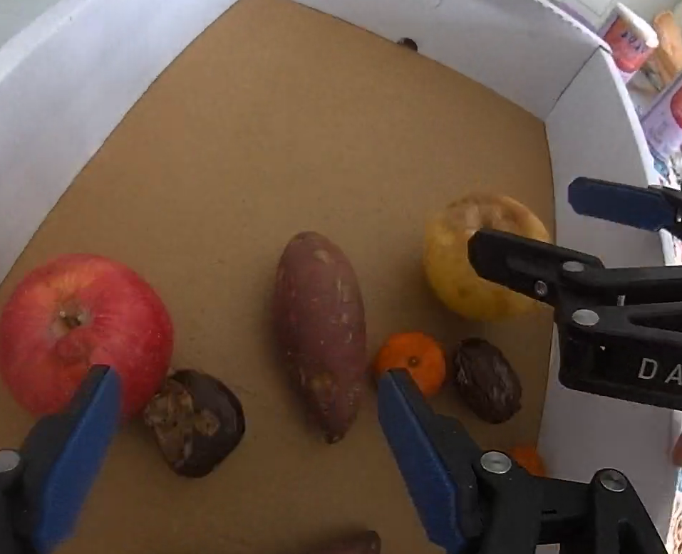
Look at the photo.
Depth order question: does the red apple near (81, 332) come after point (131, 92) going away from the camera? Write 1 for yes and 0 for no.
0
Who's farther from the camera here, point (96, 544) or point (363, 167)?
Point (363, 167)
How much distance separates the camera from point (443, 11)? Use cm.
About 29.7 cm
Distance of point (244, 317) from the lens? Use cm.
About 19.3 cm
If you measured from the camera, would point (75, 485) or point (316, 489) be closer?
Point (75, 485)
